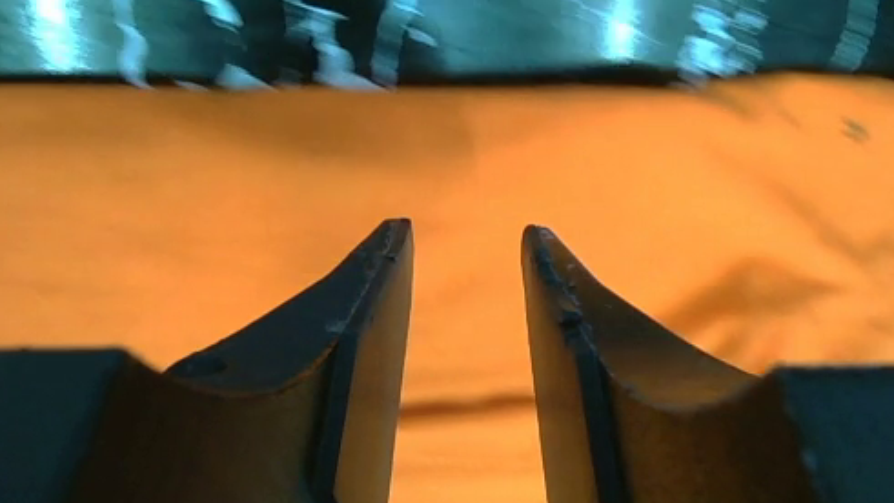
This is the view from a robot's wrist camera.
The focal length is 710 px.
State the lateral offset of the orange cloth at (787, 217) with respect to the gripper tips. [centimetres] Roughly is fine.
10 cm to the right
How much reach is still needed along the approach axis to get level with the orange cloth at (787, 217), in centimetres? Roughly is fine.
5 cm
